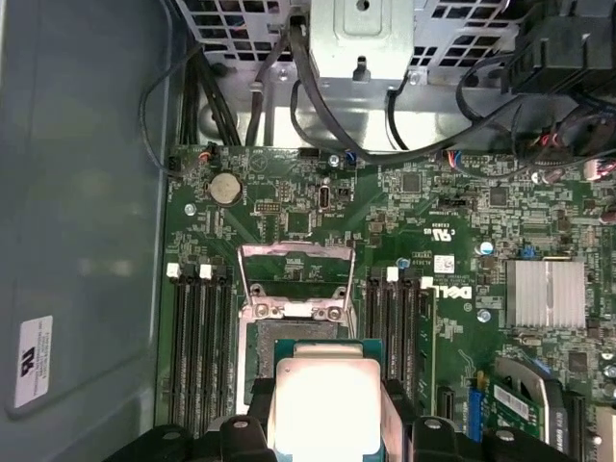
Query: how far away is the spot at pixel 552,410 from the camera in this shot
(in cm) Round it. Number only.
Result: 18
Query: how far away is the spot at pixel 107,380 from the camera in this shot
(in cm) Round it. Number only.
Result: 19
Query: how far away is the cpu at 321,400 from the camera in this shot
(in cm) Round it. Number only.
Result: 15
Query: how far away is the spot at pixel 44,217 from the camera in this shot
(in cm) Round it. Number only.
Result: 14
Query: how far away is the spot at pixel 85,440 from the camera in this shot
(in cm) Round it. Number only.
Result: 17
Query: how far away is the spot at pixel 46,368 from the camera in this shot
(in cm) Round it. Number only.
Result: 15
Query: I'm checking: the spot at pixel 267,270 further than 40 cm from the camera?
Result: No
